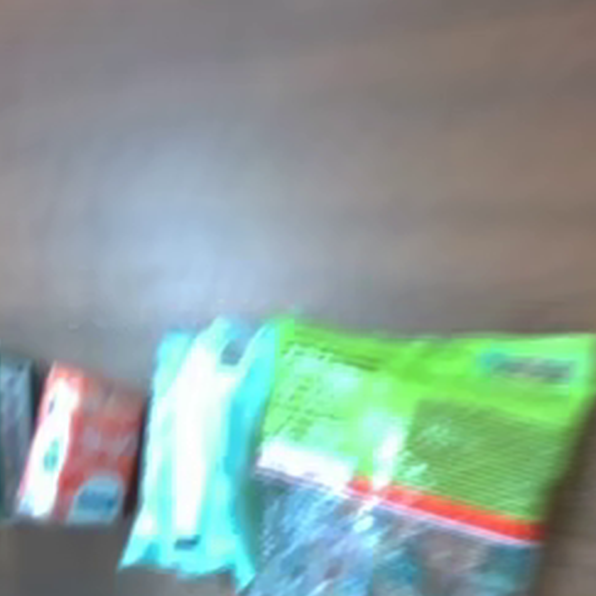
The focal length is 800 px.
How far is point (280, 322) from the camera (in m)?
0.374
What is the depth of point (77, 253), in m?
0.477
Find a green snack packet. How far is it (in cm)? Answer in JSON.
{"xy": [423, 427], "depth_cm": 32.8}
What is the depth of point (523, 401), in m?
0.318
